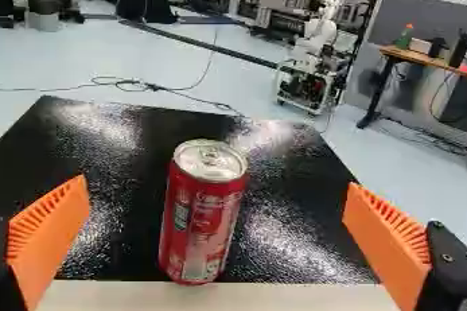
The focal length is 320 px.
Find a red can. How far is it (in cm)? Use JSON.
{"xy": [205, 187], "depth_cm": 21.7}
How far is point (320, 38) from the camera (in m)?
2.79
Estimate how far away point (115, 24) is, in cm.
495.0
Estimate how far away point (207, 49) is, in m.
4.60
